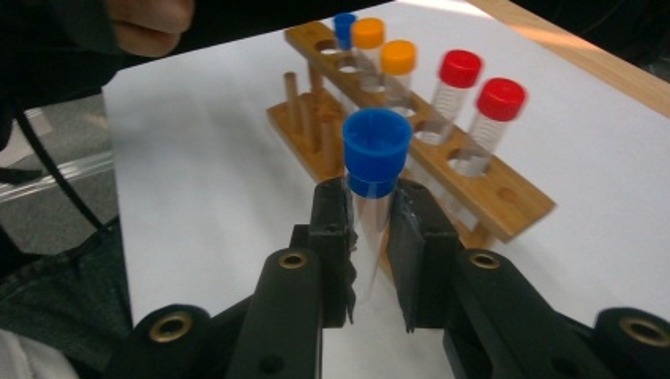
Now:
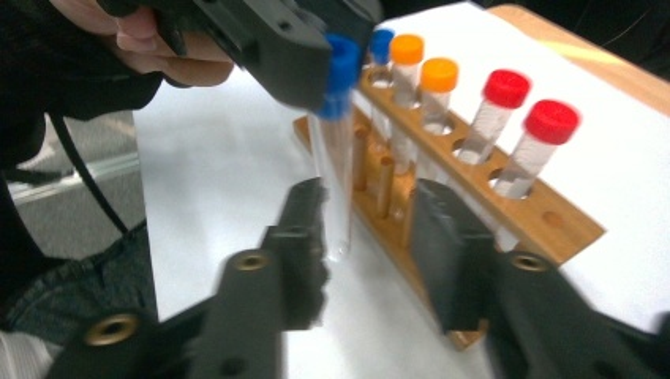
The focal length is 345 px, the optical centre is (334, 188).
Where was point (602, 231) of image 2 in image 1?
[553, 204]
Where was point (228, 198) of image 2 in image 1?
[202, 187]
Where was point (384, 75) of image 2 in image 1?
[349, 59]
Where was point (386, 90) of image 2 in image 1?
[352, 75]
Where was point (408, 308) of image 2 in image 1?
[378, 288]
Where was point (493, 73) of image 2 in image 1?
[447, 53]
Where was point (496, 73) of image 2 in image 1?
[450, 53]
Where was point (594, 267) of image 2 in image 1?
[558, 244]
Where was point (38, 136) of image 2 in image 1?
[5, 134]
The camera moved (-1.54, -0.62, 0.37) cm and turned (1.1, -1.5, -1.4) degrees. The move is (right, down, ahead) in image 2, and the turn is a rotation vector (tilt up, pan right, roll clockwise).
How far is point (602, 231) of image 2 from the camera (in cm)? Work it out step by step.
Match in image 1: (553, 204)
Lens distortion: small
Without the rotation = (553, 204) rotated by (-1.1, 1.5, 1.4) degrees = (566, 217)
Parallax in x = 566 − 602 = -36 px
Pixels from centre = 566 − 334 = 232 px
Depth = (focal length × move right − pixels from centre × move ahead) / parallax = (345 × (-1.54) − 232 × 0.37) / (-36) = (-531.3 − 85.84) / (-36) = -617.14 / (-36) = 17.1 cm
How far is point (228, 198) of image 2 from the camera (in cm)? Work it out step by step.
Match in image 1: (202, 187)
Lens distortion: small
Without the rotation = (202, 187) rotated by (-1.1, 1.5, 1.4) degrees = (212, 191)
Parallax in x = 212 − 228 = -16 px
Pixels from centre = 212 − 334 = -122 px
Depth = (focal length × move right − pixels from centre × move ahead) / parallax = (345 × (-1.54) − (-122) × 0.37) / (-16) = (-531.3 − (-45.14)) / (-16) = -486.16 / (-16) = 30.4 cm
